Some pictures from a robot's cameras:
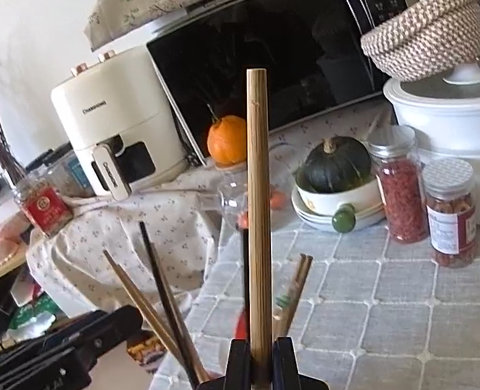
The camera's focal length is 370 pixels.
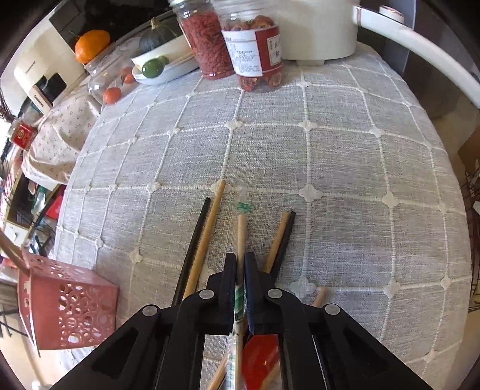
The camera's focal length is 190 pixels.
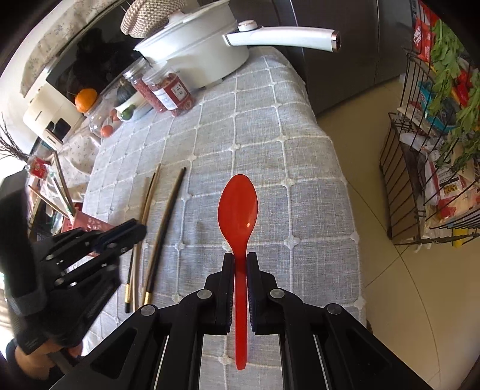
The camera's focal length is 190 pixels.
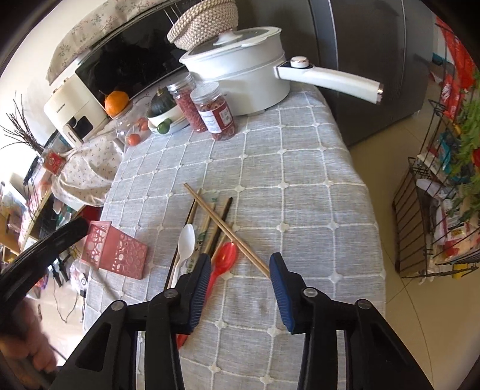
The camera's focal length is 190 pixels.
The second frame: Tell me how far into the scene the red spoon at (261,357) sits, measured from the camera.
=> The camera is separated from the red spoon at (261,357) by 0.09 metres.
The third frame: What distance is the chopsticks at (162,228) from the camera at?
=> As far as I can tell, the chopsticks at (162,228) are 0.25 metres from the camera.
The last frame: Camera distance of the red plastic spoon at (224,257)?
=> From where the picture was taken, the red plastic spoon at (224,257) is about 0.25 metres away.
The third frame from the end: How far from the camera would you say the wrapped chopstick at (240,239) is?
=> The wrapped chopstick at (240,239) sits 0.13 metres from the camera.
